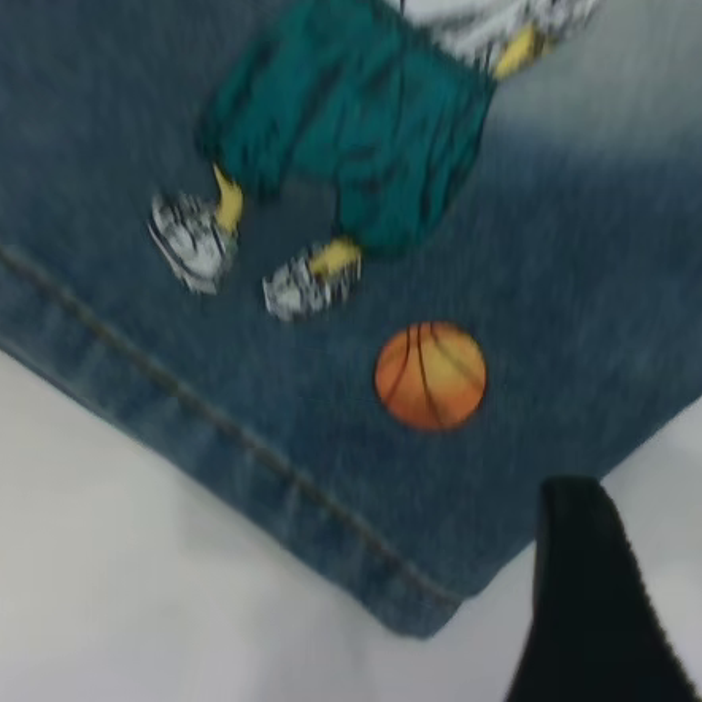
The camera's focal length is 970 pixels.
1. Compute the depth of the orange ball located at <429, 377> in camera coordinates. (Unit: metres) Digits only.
0.246
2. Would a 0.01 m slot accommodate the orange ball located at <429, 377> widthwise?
No
